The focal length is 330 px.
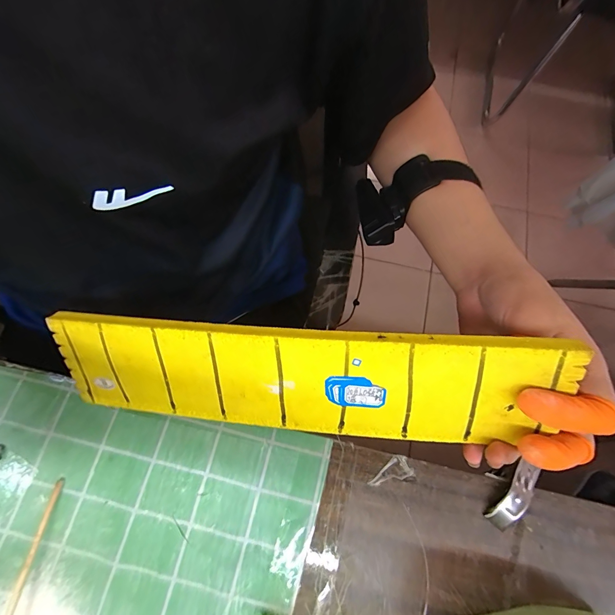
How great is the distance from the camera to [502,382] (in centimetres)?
19.9

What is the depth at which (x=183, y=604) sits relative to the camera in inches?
10.24

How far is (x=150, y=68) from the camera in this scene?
15.5cm

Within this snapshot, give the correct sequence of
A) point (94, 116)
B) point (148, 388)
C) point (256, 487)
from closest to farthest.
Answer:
point (94, 116) → point (148, 388) → point (256, 487)

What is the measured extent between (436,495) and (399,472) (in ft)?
0.116

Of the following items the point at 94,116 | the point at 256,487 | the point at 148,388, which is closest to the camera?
the point at 94,116

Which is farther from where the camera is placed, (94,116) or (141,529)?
(141,529)

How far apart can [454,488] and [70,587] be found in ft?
1.054

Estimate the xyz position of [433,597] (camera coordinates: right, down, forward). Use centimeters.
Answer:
(10.0, 23.0, 26.5)

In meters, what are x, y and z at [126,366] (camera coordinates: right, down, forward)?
(-0.133, 0.043, 0.245)

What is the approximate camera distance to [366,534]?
0.276 metres

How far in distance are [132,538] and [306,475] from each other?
0.148 m

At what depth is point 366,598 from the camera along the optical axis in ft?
0.863

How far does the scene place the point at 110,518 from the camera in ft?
0.908

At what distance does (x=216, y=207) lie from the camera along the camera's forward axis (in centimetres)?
25.4

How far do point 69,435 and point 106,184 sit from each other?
0.760 feet

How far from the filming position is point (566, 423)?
0.189 meters

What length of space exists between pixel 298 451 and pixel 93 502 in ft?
0.578

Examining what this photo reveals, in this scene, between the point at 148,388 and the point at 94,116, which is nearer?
the point at 94,116

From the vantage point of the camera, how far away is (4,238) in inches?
8.31

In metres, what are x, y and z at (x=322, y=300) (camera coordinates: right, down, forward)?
(0.017, -0.007, 0.381)

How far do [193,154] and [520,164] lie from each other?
1476mm
